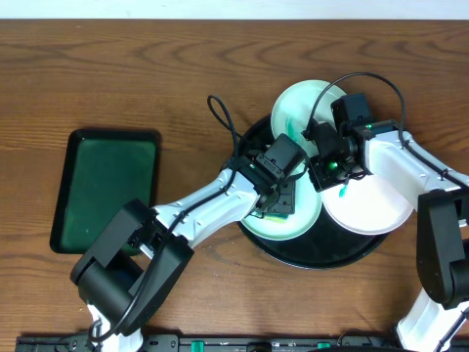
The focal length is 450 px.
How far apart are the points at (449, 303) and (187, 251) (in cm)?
30.1
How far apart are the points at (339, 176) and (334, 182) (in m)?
0.02
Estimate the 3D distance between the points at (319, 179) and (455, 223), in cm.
36.3
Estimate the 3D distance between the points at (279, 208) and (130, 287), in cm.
38.8
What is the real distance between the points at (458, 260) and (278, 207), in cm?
35.9
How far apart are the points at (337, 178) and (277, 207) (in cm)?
12.7
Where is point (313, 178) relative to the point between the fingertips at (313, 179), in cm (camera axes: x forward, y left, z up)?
-0.9, 0.2, 0.2
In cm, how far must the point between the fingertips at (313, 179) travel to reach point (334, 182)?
10.4
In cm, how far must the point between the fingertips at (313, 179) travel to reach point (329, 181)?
10.5
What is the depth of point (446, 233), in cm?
47.7
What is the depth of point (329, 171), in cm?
82.9
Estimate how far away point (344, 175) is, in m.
0.81
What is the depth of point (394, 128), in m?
0.67
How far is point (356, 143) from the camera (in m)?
0.69
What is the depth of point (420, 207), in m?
0.49
